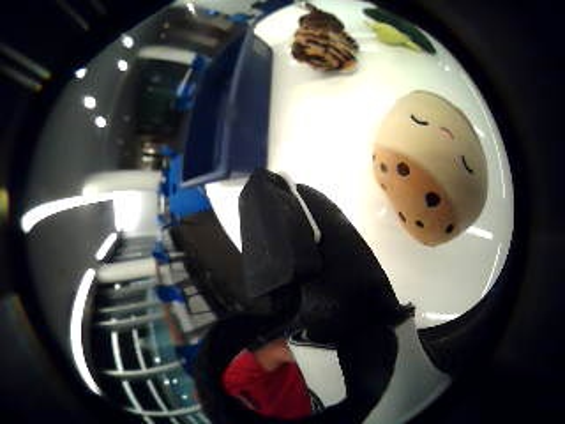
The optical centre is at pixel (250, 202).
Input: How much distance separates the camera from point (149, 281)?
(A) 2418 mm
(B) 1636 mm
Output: (A) 2418 mm
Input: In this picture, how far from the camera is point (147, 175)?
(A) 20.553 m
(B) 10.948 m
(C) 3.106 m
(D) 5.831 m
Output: (C) 3.106 m
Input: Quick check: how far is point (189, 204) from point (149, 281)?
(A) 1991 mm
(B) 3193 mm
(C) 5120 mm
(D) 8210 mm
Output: (B) 3193 mm
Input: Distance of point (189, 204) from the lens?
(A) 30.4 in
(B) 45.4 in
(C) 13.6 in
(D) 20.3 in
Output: (A) 30.4 in
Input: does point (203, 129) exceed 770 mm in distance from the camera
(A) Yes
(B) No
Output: (B) No
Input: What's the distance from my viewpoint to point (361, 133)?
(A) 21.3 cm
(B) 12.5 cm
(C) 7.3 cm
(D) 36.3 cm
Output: (B) 12.5 cm
